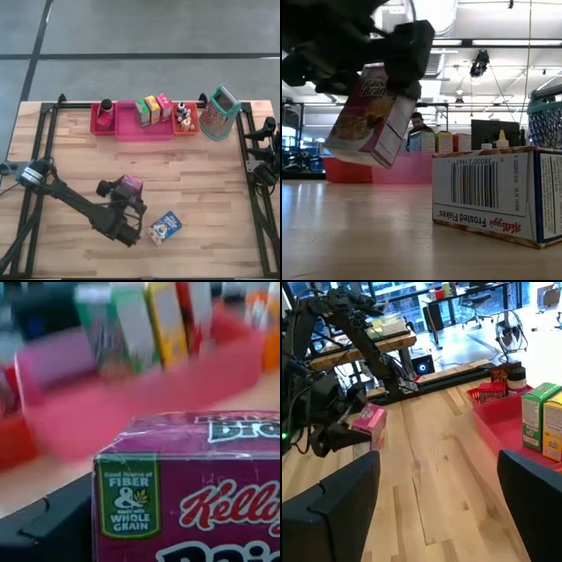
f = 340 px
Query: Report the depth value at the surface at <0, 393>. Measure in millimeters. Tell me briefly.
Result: Approximately 373 mm.
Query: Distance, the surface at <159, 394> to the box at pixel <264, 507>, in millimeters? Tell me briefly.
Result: That's roughly 281 mm.
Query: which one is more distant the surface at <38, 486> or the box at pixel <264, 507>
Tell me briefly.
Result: The surface at <38, 486> is the farther one.
